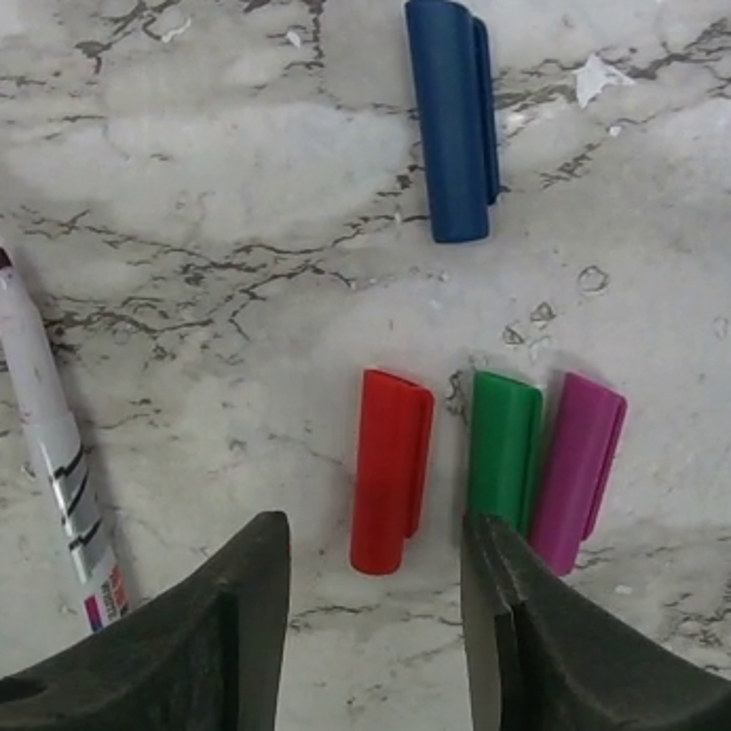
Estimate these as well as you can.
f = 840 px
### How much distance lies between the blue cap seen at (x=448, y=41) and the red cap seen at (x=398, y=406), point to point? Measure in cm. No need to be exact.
7 centimeters.

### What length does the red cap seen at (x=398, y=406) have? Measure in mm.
41 millimeters.

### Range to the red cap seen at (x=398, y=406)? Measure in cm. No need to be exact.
16 centimeters.

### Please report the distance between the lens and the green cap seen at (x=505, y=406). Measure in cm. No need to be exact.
16 centimeters.

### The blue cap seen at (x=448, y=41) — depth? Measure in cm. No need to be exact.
14 centimeters.

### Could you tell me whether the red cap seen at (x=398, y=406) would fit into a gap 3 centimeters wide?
Yes.

